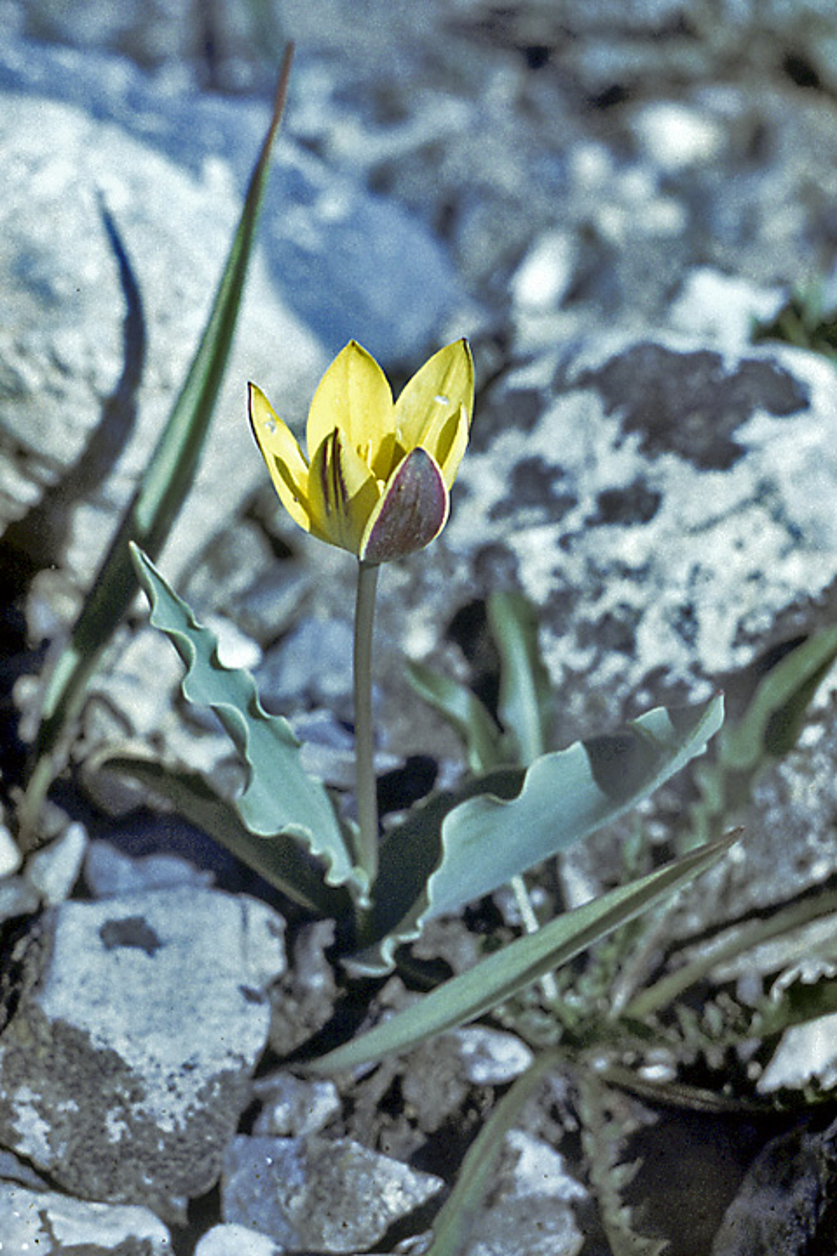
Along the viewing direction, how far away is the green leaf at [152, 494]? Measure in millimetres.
321
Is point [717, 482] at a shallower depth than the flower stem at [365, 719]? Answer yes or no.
no
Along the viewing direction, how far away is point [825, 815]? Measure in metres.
0.338
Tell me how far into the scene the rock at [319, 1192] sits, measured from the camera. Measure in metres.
0.283
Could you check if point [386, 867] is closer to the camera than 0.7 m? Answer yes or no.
yes
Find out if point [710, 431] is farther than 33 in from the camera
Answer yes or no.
no
